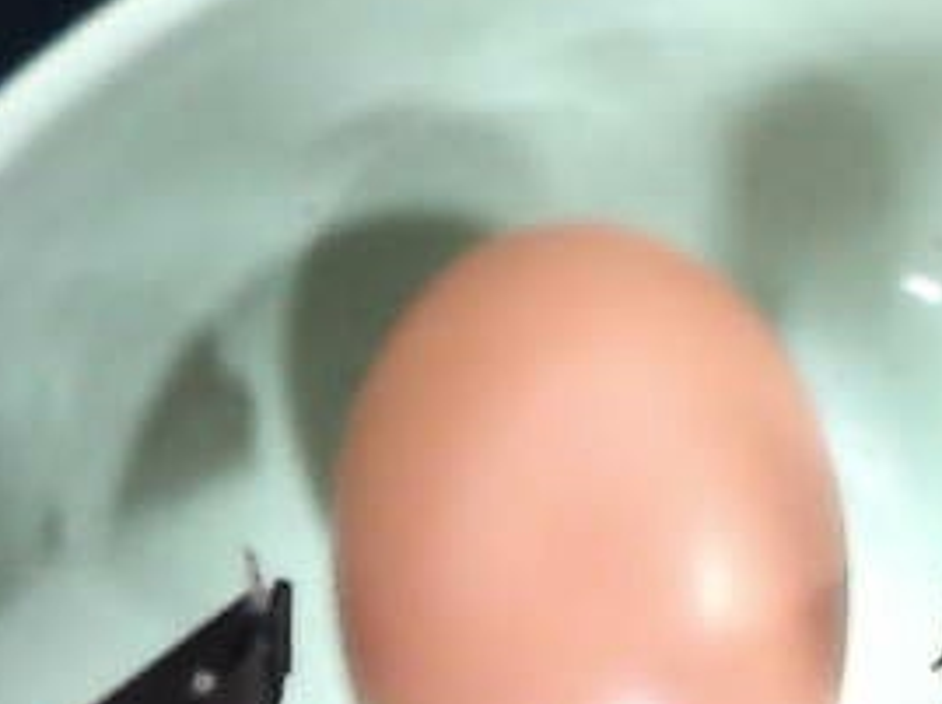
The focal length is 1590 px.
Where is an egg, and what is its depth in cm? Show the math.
Pixel: (586, 506)
Edge pixels: (345, 616), (842, 561)
Size in pixels = sqrt((842 - 345)**2 + (616 - 561)**2) = 500 px
Actual size ~ 4.1 cm
Distance = focal length * actual size / size in pixels = 1590 * 4.1 / 500 = 13.0 cm
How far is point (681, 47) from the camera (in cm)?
13.8
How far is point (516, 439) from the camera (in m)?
0.12
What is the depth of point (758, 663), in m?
0.12
